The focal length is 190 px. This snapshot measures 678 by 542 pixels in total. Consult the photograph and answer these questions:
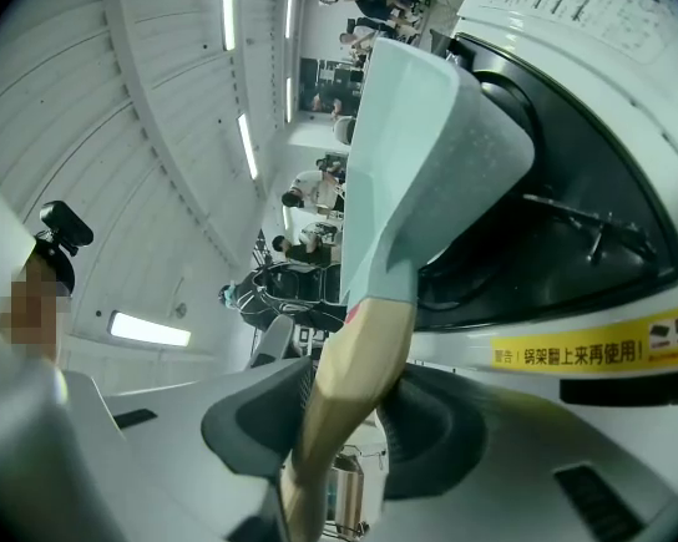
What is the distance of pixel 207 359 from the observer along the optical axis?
9.505 ft

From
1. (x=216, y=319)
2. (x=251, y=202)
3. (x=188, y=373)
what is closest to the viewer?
(x=188, y=373)

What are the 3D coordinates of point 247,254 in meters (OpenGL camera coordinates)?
(-2.198, 0.382, -4.282)

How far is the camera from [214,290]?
134.70 inches

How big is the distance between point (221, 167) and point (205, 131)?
0.785 meters

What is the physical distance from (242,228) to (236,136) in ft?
6.932

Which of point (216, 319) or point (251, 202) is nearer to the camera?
point (216, 319)

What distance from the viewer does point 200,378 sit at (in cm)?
281.0

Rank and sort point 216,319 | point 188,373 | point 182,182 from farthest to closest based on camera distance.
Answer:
point 216,319 > point 188,373 > point 182,182

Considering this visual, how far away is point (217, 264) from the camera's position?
3.424m

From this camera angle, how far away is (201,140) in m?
2.150

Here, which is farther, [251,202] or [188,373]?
[251,202]

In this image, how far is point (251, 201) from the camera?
14.965 ft

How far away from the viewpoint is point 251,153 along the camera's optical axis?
3.010 meters

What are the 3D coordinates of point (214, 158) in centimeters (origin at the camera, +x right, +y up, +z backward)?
(-215.5, 192.4, -264.3)

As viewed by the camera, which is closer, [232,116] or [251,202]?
[232,116]

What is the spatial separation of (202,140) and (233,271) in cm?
275.7

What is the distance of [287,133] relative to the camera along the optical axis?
192.43 inches

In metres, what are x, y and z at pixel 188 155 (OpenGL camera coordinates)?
(-2.134, 1.621, -2.007)

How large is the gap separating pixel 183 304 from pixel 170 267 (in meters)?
0.632

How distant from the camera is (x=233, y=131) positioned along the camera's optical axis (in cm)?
290.8

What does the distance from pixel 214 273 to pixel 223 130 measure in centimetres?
269.9

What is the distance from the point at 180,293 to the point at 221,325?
1.646 m
